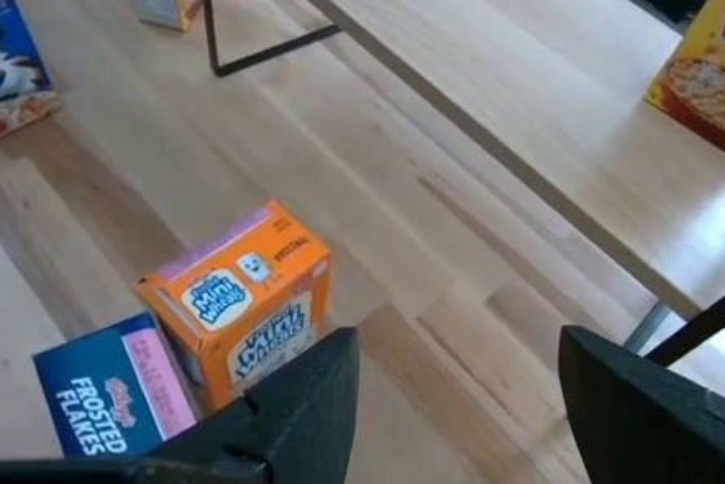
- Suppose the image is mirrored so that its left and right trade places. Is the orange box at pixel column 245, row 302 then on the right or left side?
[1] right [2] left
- 1
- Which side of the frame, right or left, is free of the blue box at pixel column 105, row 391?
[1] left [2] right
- 2
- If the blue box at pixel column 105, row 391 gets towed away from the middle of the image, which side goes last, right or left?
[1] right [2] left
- 1
